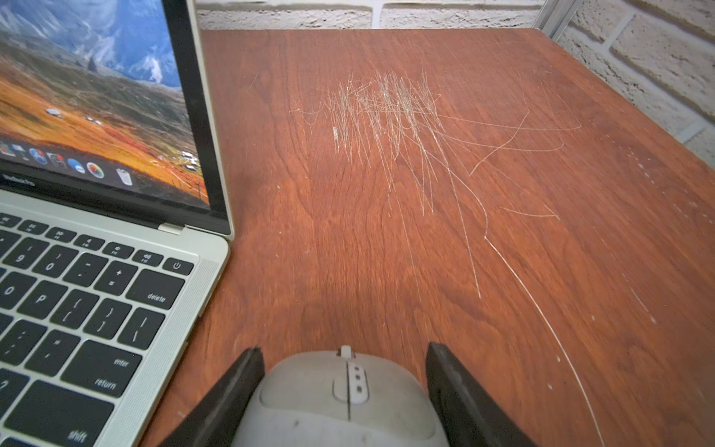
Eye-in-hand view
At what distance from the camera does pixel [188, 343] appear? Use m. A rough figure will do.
0.13 m

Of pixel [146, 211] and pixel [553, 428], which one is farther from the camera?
pixel [146, 211]

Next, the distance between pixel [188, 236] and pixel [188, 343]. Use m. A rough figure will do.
0.06 m

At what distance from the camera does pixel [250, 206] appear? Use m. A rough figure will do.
0.18 m

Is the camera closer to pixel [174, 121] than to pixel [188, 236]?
yes

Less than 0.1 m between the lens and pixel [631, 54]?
no

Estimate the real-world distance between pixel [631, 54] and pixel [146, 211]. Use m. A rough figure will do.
0.49 m

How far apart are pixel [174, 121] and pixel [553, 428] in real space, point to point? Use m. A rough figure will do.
0.23 m

